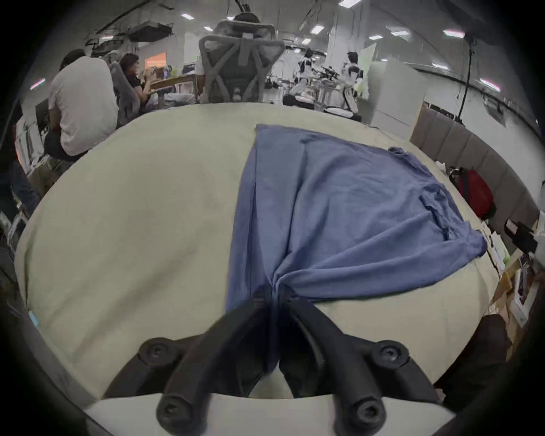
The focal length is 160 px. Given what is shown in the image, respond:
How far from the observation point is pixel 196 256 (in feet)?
0.469

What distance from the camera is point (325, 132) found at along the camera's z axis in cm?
47.4

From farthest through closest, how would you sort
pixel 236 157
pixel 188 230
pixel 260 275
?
pixel 236 157
pixel 188 230
pixel 260 275

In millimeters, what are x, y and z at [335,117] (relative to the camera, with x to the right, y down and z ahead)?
(371, -597, 785)

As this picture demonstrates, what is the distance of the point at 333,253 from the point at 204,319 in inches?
5.29

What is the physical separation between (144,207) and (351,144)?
48.2 centimetres

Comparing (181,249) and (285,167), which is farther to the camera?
(285,167)

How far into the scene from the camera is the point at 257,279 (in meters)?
0.126

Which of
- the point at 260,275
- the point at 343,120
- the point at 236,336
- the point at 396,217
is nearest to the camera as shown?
the point at 236,336

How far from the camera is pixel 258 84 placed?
0.876m

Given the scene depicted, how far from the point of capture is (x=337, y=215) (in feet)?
0.622

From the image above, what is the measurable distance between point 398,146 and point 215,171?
894 mm

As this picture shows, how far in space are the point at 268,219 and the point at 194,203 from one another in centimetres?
9.8

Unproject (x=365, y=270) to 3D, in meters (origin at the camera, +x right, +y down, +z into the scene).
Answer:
(0.090, 0.051, 0.137)

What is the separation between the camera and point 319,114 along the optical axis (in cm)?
74.2

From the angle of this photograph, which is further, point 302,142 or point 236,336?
point 302,142

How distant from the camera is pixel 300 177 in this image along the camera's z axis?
0.228 metres

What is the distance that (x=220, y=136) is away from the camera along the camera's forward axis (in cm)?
35.2

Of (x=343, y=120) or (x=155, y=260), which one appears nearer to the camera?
(x=155, y=260)

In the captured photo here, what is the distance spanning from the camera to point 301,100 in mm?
2854

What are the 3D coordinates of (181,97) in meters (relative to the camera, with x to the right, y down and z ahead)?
(-0.853, -1.135, 1.075)

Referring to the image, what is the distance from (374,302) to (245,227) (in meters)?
0.155

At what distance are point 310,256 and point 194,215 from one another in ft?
0.449
